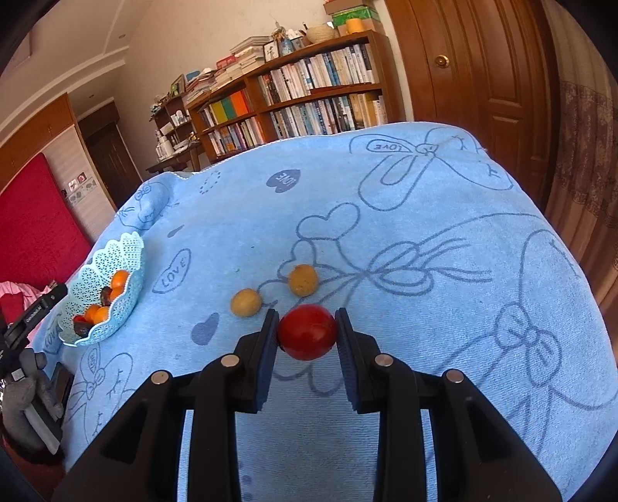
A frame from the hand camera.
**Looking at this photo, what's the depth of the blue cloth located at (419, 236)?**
Roughly 21.7cm.

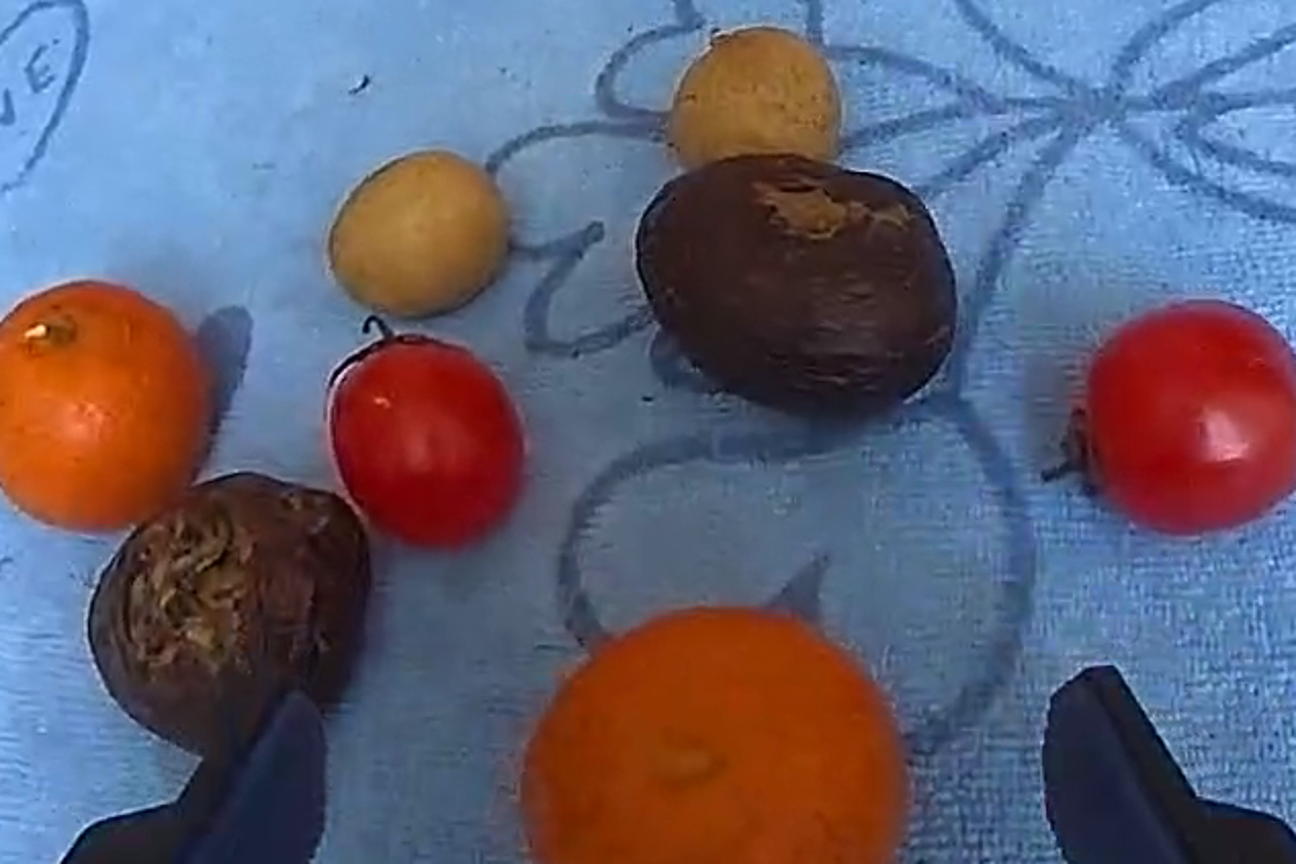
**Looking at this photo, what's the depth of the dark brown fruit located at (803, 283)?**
Roughly 15.4cm.

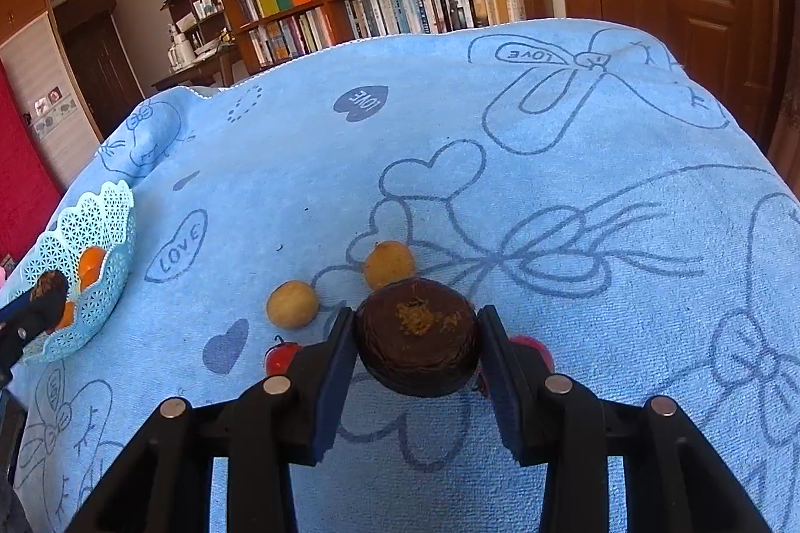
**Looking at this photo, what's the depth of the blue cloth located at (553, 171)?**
Roughly 22.3cm.

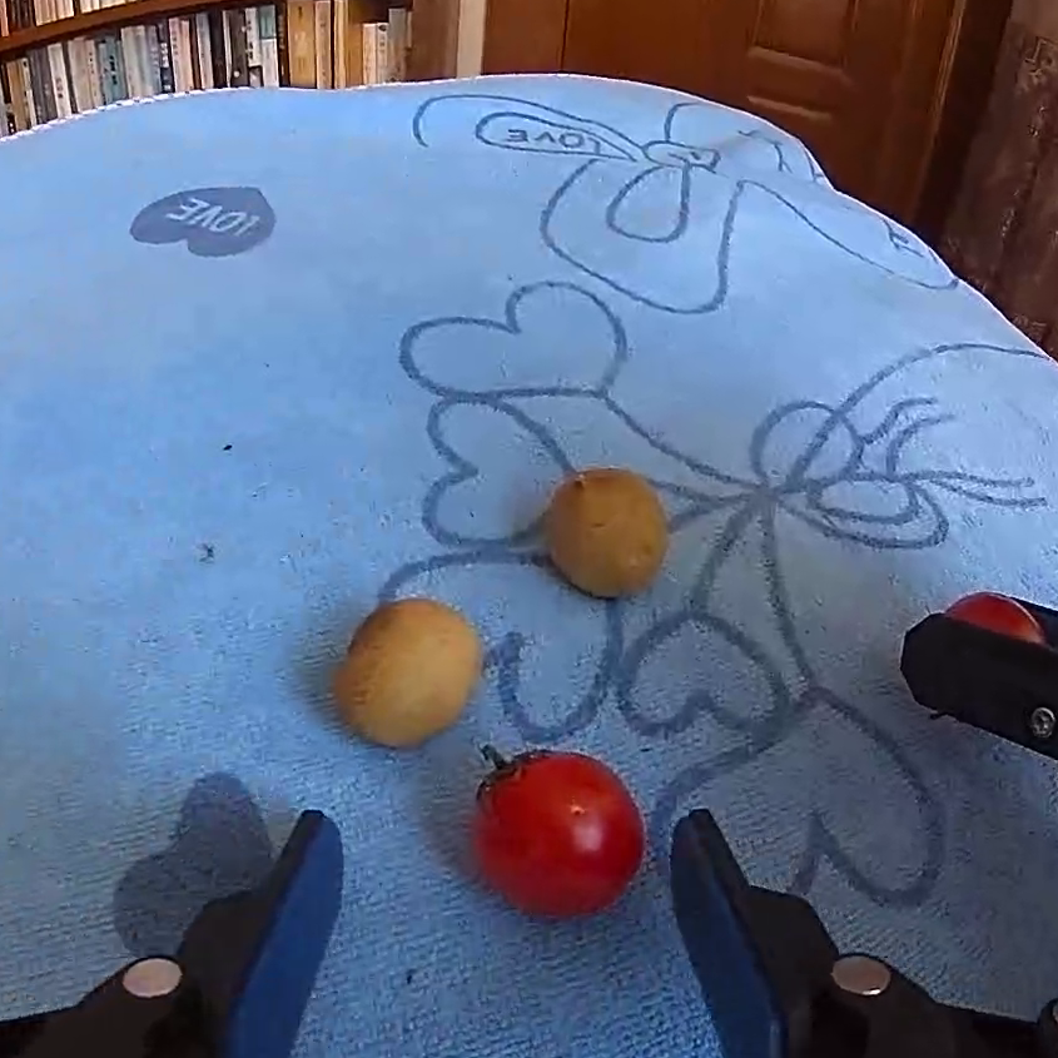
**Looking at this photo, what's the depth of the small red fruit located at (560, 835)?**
Roughly 11.1cm.

